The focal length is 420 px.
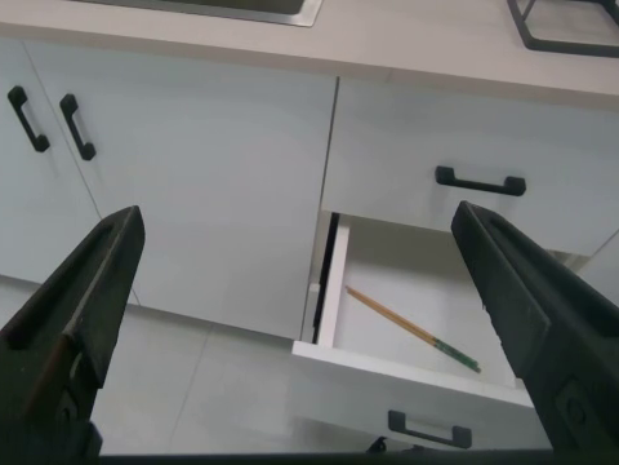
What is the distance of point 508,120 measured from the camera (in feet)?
1.54

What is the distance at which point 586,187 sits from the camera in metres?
0.52

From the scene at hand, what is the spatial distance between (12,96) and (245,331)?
74.2 centimetres

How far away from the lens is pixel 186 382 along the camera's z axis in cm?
98.4

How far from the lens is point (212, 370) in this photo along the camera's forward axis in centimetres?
101.0

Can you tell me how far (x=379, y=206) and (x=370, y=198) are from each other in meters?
0.02

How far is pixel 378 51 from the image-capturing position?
1.487ft

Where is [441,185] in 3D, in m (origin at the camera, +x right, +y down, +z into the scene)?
(0.164, -0.060, 0.553)

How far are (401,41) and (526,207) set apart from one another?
26.0cm

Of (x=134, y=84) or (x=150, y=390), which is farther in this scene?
(x=150, y=390)

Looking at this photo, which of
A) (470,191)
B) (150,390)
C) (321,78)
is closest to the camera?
(321,78)

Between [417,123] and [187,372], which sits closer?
[417,123]

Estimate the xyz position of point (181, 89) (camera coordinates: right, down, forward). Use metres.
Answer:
(-0.155, -0.172, 0.495)

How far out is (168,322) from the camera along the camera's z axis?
3.505 feet

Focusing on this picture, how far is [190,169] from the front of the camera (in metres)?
0.60

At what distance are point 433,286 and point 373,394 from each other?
0.31 m

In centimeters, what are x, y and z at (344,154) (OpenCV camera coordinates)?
(4.2, -9.9, 53.8)

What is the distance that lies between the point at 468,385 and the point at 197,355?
71.9 centimetres

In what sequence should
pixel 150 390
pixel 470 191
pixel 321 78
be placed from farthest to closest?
pixel 150 390 > pixel 470 191 > pixel 321 78

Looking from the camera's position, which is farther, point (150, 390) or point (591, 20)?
point (150, 390)

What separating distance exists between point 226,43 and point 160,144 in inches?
7.45

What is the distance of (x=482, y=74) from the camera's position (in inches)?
17.26

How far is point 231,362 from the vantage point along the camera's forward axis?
1.03 m
